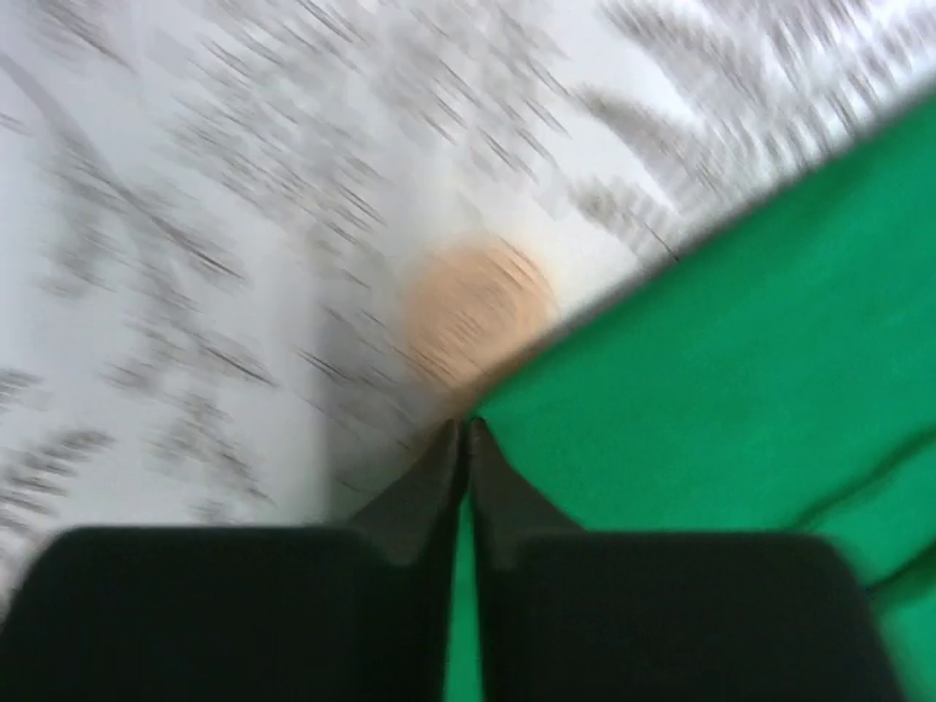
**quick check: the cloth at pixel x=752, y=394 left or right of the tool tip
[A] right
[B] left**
A

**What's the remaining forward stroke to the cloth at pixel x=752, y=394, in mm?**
17 millimetres.

